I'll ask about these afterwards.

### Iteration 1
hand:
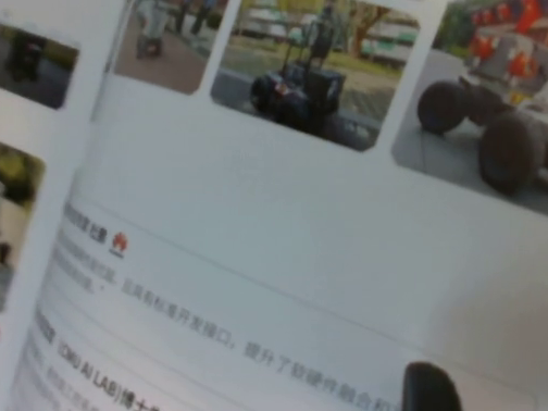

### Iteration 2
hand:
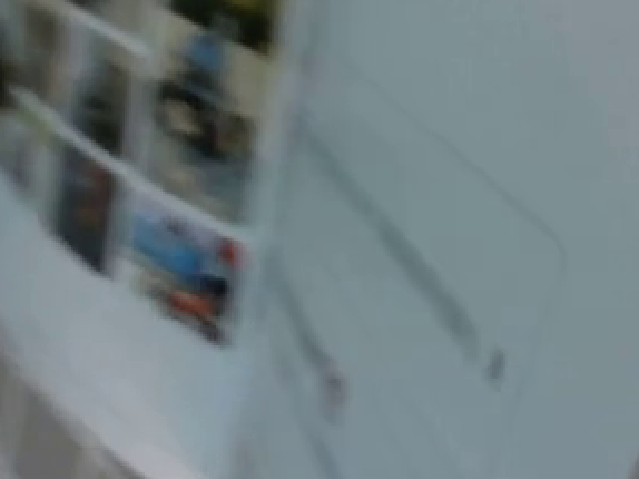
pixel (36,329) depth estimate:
376 millimetres
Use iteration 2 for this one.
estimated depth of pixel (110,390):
347 millimetres
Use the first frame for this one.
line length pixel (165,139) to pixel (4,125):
99 millimetres
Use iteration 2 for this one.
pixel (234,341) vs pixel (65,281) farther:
pixel (65,281)
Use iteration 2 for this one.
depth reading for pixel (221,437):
311 millimetres
